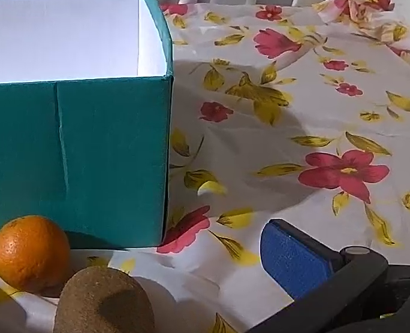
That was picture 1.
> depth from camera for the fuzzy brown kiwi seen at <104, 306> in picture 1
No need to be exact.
approximately 7 inches
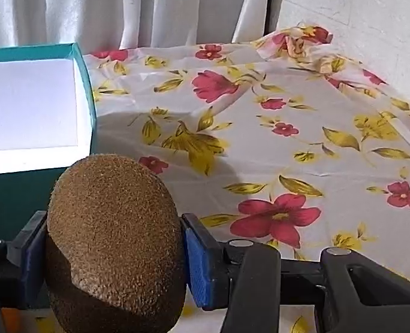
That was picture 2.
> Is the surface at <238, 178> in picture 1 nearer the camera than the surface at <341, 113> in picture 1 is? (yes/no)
yes
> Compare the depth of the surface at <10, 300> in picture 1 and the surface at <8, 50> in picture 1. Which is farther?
the surface at <8, 50> in picture 1
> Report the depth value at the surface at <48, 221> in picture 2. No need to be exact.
approximately 4 inches
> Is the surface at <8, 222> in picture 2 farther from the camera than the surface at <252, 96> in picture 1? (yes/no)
no
